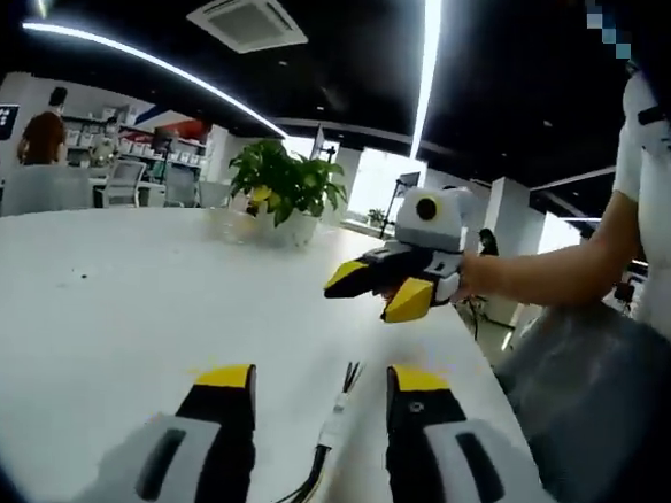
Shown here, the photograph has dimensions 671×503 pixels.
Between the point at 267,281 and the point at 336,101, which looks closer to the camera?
the point at 267,281

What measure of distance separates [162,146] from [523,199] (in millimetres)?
6836

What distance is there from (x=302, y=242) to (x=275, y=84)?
13.487ft

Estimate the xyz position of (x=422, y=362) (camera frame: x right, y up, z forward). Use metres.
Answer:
(0.116, -0.145, 0.283)

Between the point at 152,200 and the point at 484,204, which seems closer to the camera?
the point at 152,200

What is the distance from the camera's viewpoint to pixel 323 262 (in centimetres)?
69.3

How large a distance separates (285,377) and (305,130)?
6.307 metres

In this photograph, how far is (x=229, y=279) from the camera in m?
0.389

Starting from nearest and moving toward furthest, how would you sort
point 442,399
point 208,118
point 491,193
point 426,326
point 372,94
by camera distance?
point 442,399, point 426,326, point 372,94, point 491,193, point 208,118

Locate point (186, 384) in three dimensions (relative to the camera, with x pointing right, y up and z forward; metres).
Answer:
(-0.120, -0.108, 0.148)

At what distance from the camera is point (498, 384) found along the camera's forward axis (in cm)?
24.5

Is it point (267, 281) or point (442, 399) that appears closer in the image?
point (442, 399)

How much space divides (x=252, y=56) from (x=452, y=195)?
390.1 cm

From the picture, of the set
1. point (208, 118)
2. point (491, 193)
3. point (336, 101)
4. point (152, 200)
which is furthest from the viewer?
point (208, 118)

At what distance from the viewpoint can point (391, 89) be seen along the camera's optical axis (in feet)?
9.936

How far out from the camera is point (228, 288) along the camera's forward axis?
352 millimetres

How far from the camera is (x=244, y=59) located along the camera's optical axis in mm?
2613

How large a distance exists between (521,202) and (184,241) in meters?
5.575

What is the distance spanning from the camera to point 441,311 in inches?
20.12

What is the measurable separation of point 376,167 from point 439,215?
5.721 meters

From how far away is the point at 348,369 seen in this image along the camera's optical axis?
0.239 metres

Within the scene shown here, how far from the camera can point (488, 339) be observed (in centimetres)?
254.5

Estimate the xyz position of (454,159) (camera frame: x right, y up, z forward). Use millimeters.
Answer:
(2719, 2098, 4756)
